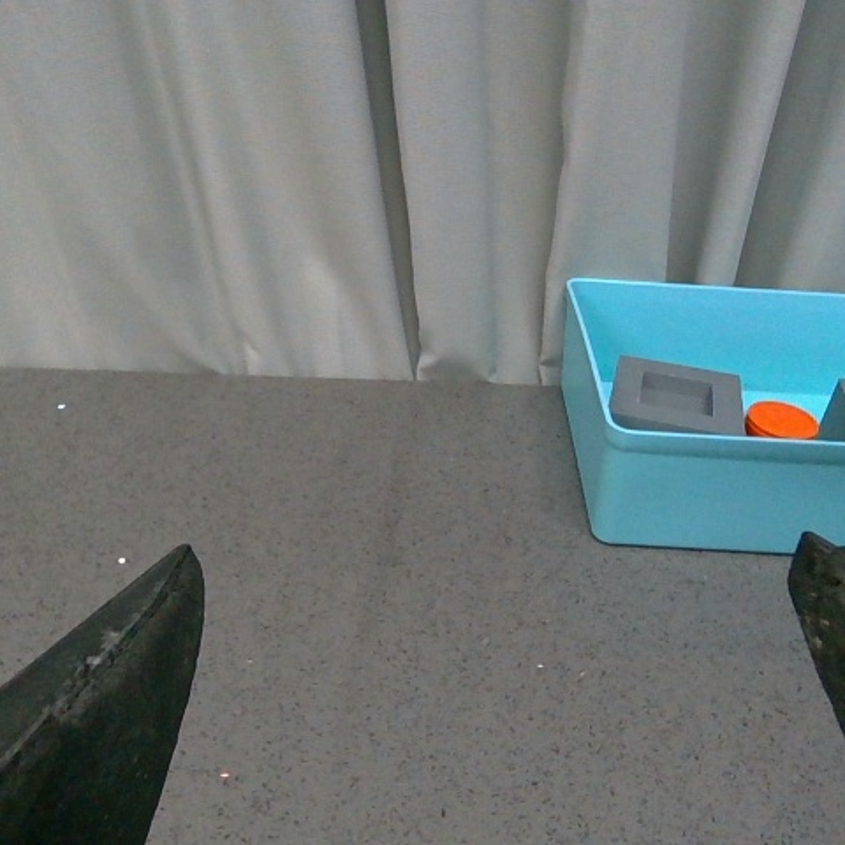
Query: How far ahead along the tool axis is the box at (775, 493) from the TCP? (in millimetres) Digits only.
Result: 288
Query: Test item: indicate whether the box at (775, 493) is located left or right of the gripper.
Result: right
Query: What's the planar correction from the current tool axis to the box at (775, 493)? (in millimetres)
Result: 216 right, then 189 down
